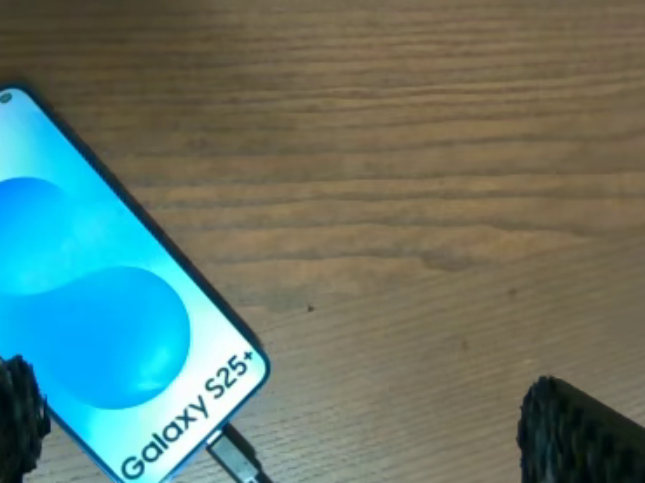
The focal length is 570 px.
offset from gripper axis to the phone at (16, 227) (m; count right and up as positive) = [-0.101, -0.029]
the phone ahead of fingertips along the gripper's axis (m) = 0.120
